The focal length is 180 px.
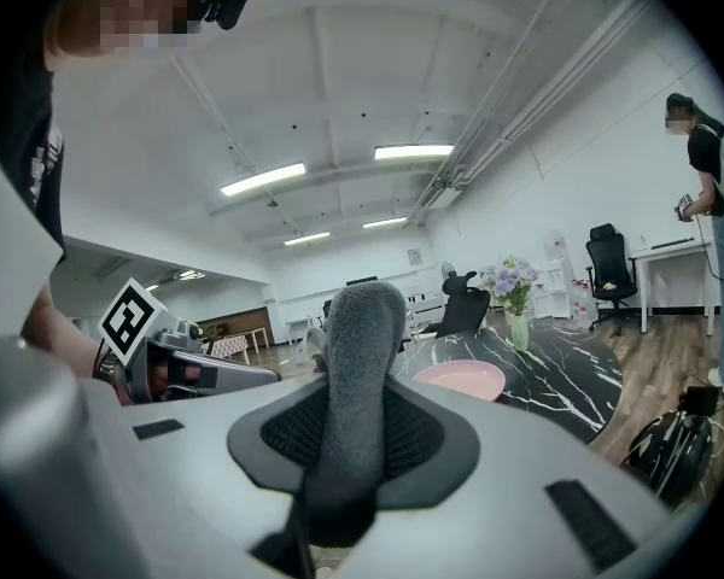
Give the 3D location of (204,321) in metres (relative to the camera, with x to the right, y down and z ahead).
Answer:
(-5.253, 1.092, 4.917)

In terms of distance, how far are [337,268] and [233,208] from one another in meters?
3.436

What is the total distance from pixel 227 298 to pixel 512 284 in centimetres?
678.7

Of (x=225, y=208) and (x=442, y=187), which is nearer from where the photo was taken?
(x=225, y=208)

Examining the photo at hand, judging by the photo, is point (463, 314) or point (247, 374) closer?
point (247, 374)

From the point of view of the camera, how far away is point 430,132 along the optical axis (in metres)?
2.522

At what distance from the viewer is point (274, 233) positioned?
493.6 cm

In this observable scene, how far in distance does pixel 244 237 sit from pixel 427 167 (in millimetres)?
5136

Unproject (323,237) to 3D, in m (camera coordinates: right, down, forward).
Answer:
(-1.214, -1.676, 5.597)

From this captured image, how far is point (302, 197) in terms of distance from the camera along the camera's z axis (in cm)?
377.6

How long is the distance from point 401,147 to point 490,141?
5.996 feet

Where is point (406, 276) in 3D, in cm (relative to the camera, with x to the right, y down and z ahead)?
(143.2, -41.1, 579.5)

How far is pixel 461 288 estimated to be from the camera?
106.6 cm

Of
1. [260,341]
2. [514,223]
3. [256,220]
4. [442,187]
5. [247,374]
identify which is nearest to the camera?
[247,374]

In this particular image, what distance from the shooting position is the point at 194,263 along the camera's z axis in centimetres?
283.0

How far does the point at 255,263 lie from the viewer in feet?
16.603

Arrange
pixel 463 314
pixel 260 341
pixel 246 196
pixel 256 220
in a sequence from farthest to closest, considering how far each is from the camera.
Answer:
1. pixel 260 341
2. pixel 256 220
3. pixel 246 196
4. pixel 463 314

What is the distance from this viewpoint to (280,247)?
224.37 inches

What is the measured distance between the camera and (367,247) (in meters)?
5.874

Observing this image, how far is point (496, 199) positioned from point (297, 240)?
16.622 feet

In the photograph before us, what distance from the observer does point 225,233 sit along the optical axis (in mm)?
3787

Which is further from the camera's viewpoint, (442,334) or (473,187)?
(473,187)

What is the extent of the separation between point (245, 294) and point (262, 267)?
3.529ft
